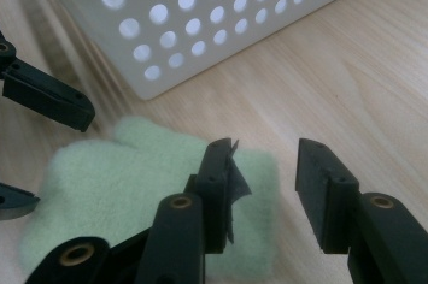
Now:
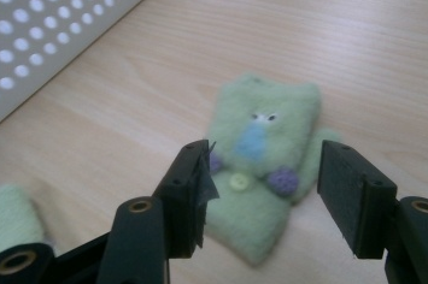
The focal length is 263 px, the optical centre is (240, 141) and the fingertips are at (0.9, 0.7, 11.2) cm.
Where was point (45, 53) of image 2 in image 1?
[253, 21]
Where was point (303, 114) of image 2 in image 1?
out of view
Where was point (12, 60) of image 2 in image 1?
[220, 22]
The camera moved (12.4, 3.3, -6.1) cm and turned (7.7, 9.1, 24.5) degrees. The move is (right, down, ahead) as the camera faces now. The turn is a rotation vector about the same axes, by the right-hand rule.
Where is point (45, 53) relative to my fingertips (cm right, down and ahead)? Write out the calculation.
Same point in image 1: (253, 21)
Lens distortion: small
Corrected for the turn = (253, 21) rotated by (-7.7, -9.1, -24.5) degrees = (170, 73)
Shift in x = 170 − 45 = 125 px
Pixels from centre = 170 − 240 = -70 px
Depth = (focal length × move right − pixels from centre × move ahead) / shift = (263 × 12.4 − (-70) × (-6.1)) / 125 = (3261.2 − 427) / 125 = 2834.2 / 125 = 22.7 cm
Right of the camera ≈ -17.1 cm
Down from the camera ≈ -7.7 cm
Offset = (right, down, depth) − fingertips = (-17.1, -7.7, 22.7) − (0.9, 0.7, 11.2) = (-18.0, -8.4, 11.5) cm
Would closing now pinch that exact spot? no
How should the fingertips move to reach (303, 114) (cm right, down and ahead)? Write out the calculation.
Same point in image 1: out of view, so can't triangulate
Depth by eye ≈ 16.0 cm
Right of the camera = (x − centre x) × depth / focal length = (303 − 240) × 16.0 / 263 = 3.8 cm
Down from the camera = (y − centre y) × depth / focal length = (114 − 141) × 16.0 / 263 = -1.6 cm
Offset = (right, down, depth) − fingertips = (3.8, -1.6, 16.0) − (0.9, 0.7, 11.2) = (2.9, -2.3, 4.8) cm
Would closing now pinch that exact spot? no
